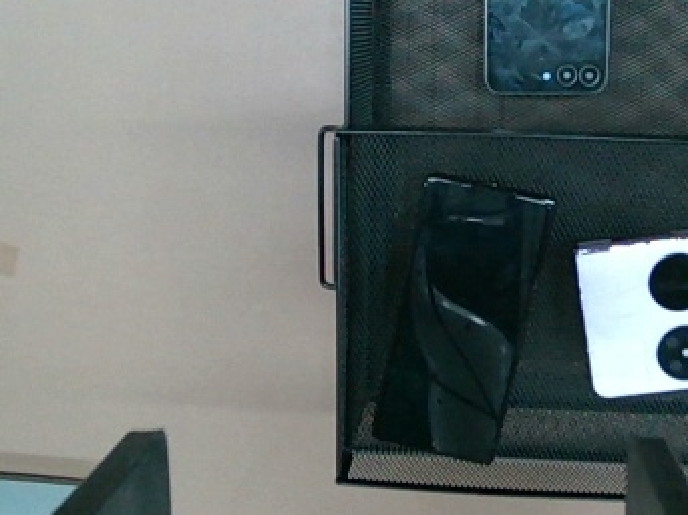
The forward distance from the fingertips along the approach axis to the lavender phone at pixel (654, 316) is 24.7 centimetres.
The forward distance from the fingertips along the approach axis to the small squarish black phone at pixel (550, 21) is 33.7 centimetres.
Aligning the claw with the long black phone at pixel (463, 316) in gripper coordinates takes 1.8 centimetres right and 5.1 centimetres down.
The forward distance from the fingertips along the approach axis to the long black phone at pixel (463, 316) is 25.7 centimetres.
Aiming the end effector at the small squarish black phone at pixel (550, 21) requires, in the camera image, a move up.
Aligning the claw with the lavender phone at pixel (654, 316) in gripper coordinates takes 12.0 centimetres right and 4.9 centimetres down.
